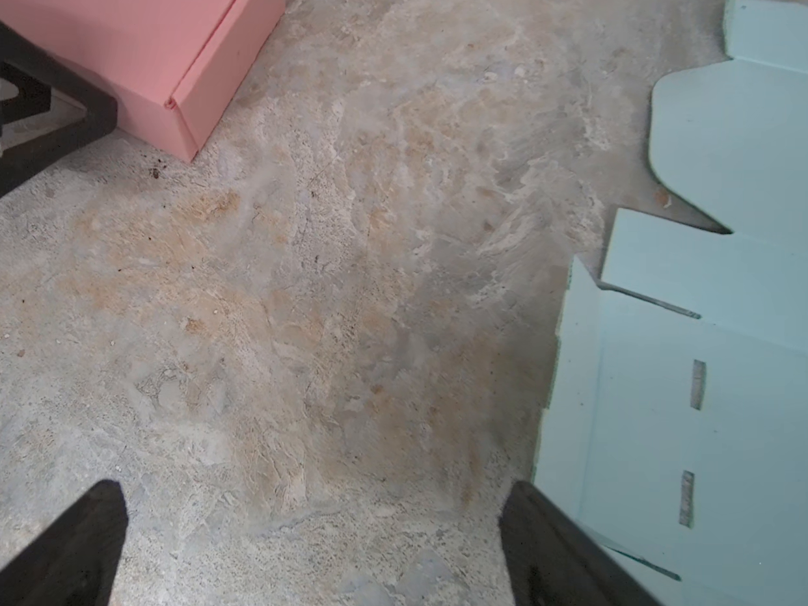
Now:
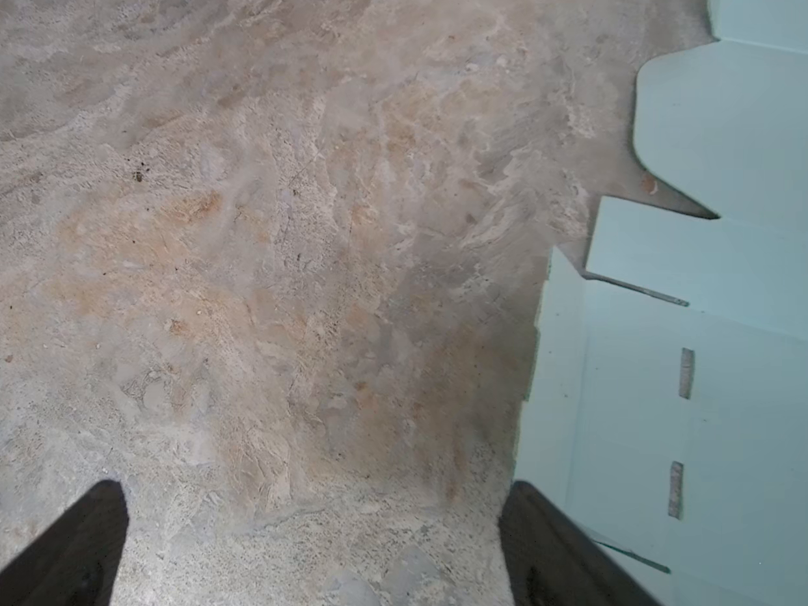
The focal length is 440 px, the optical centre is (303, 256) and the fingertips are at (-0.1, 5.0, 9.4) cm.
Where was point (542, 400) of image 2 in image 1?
[563, 409]
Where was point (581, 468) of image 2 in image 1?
[596, 477]
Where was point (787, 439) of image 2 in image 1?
[795, 451]
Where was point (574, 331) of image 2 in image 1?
[590, 341]
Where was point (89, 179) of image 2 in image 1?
[105, 174]
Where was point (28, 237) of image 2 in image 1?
[41, 230]
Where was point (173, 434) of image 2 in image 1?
[188, 433]
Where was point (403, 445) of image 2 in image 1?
[419, 449]
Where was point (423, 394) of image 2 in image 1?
[439, 398]
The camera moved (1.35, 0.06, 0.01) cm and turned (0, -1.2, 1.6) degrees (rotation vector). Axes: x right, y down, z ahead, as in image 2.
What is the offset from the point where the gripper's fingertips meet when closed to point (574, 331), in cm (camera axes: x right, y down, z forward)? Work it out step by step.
Match in image 1: (590, 341)
Lens distortion: small
Without the rotation = (590, 341) rotated by (0, 1.2, -1.6) degrees = (606, 334)
Disparity in x = 606 - 574 = 32 px
Pixels from centre = 606 - 303 = 303 px
Depth = (focal length * move right - pixels from centre * move ahead) / disparity = (440 * 1.35 - 303 * 0.01) / 32 = (594 - 3.03) / 32 = 590.97 / 32 = 18.5 cm
Right of the camera ≈ 11.4 cm
Down from the camera ≈ 3.0 cm
From the fingertips = (right, down, depth) - fingertips = (11.4, 3.0, 18.5) - (-0.1, 5.0, 9.4) = (11.5, -2.0, 9.1) cm
Between the fingers? no
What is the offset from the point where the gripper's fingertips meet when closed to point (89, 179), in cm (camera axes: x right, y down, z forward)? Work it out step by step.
Match in image 1: (105, 174)
Lens distortion: small
Without the rotation = (105, 174) rotated by (0, 1.2, -1.6) degrees = (114, 180)
Disparity in x = 114 - 89 = 25 px
Pixels from centre = 114 - 303 = -189 px
Depth = (focal length * move right - pixels from centre * move ahead) / disparity = (440 * 1.35 - (-189) * 0.01) / 25 = (594 - (-1.89)) / 25 = 595.89 / 25 = 23.8 cm
Right of the camera ≈ -11.6 cm
Down from the camera ≈ -3.9 cm
From the fingertips = (right, down, depth) - fingertips = (-11.6, -3.9, 23.8) - (-0.1, 5.0, 9.4) = (-11.5, -8.9, 14.4) cm
Between the fingers? no
